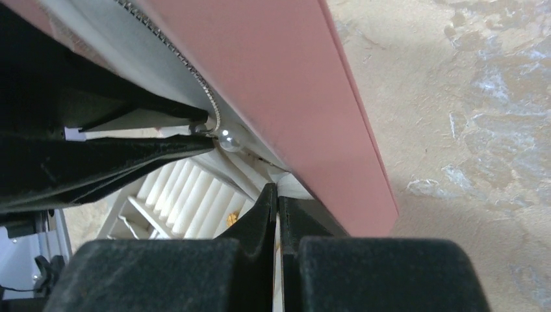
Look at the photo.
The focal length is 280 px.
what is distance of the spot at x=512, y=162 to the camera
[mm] 180 mm.
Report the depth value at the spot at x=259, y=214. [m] 0.10 m.
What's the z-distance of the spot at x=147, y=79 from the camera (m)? 0.15 m.
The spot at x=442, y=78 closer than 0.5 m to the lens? Yes.
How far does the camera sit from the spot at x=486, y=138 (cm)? 19 cm.
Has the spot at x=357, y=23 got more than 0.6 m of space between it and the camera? No.
